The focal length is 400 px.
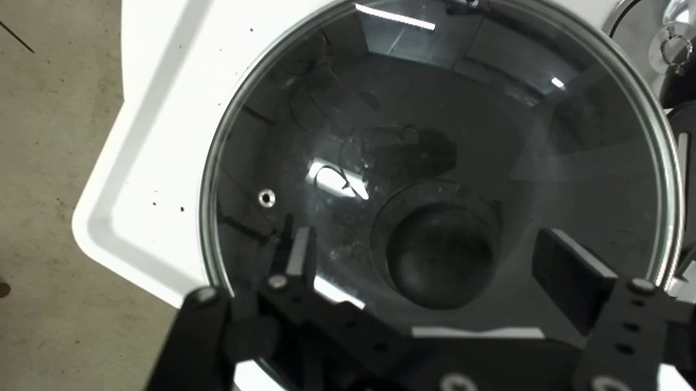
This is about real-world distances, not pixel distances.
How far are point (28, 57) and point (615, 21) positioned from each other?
4.610 feet

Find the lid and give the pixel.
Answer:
(489, 125)

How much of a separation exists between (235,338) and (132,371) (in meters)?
1.485

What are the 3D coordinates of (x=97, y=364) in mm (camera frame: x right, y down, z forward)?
(-827, 553, 1311)

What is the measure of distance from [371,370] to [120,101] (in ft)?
4.171

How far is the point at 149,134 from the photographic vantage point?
332 mm

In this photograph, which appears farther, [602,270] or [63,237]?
[63,237]

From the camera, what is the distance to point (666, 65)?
0.293m

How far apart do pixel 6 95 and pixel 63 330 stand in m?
0.744

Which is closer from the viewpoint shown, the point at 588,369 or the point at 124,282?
the point at 588,369

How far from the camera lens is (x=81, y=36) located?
109.8cm

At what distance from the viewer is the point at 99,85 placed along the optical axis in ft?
3.684

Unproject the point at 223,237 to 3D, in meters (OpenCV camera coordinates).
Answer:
(-0.065, 0.021, 0.205)

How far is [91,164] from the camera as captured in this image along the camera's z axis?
1176mm

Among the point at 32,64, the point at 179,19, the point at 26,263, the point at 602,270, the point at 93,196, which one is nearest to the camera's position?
the point at 602,270

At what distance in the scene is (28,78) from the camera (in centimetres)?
113.9

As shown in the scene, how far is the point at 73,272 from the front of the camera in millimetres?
1253

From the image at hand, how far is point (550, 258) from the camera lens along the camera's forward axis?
147 millimetres
